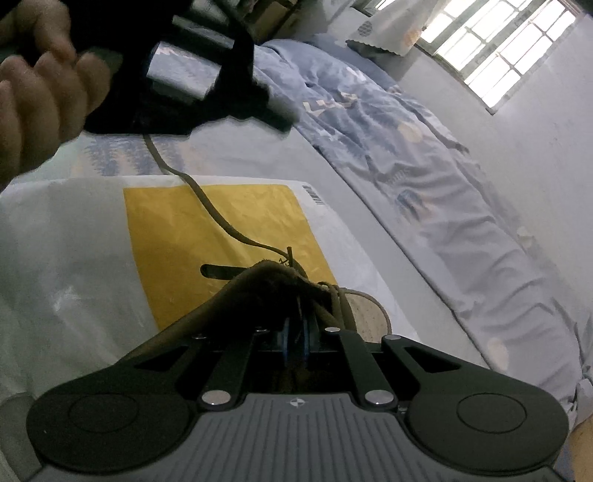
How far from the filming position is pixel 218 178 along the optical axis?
26.1 centimetres

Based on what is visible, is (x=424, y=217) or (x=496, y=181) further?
(x=496, y=181)

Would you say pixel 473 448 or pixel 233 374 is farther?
pixel 233 374

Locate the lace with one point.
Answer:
[208,200]

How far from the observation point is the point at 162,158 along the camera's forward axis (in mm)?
260

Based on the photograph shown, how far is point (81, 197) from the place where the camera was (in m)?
0.160

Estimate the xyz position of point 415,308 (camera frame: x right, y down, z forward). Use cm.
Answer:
(19.4, 9.4, 41.7)

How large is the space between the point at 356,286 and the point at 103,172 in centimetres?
29.5

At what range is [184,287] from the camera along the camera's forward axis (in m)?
0.196

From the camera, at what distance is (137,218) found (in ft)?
0.609

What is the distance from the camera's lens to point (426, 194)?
688 millimetres

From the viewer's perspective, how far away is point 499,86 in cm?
92.5

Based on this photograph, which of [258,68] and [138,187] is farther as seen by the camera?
[258,68]

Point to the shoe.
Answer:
[267,282]

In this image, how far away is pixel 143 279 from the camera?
0.175 metres

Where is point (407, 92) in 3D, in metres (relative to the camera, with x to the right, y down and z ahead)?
(0.524, -0.750, 1.087)

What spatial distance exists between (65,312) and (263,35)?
5.134 feet

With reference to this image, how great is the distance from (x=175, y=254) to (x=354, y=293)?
161mm

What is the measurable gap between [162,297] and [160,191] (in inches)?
3.46
